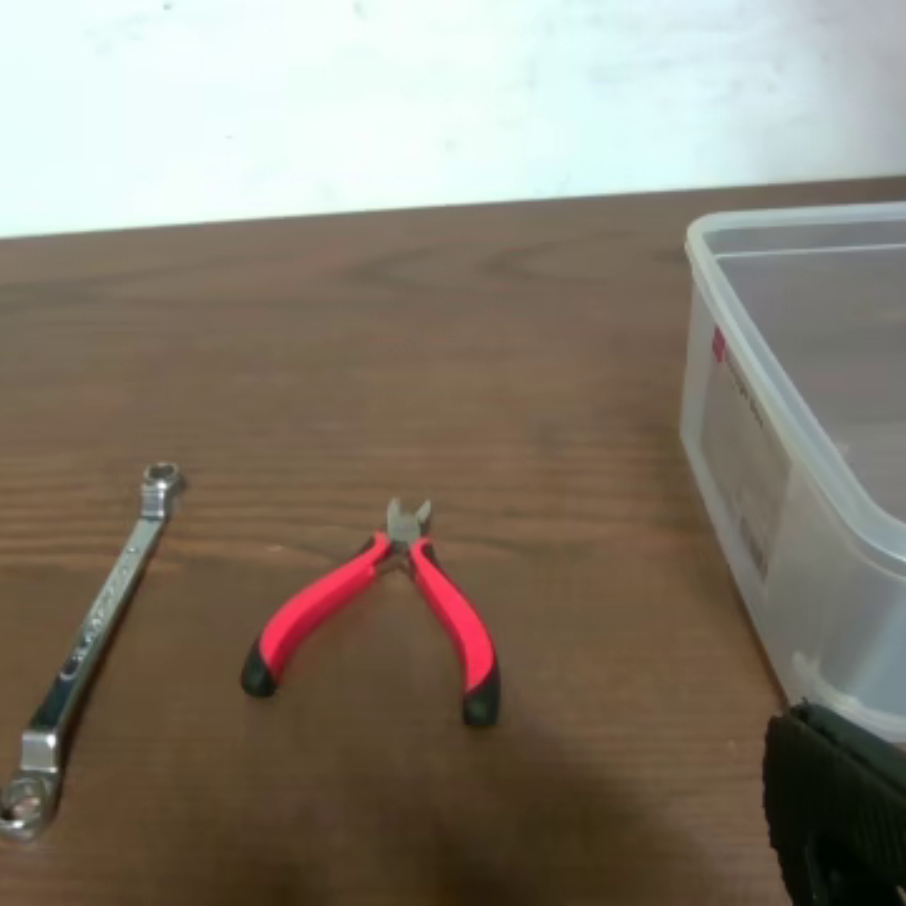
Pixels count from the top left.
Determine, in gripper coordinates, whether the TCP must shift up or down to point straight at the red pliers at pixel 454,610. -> down
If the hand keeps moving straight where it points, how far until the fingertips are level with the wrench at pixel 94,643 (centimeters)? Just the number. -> 16.8
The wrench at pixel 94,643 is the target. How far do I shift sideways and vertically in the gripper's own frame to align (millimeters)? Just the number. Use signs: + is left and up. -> (101, -122)
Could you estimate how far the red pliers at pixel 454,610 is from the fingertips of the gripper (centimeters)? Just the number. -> 19.6
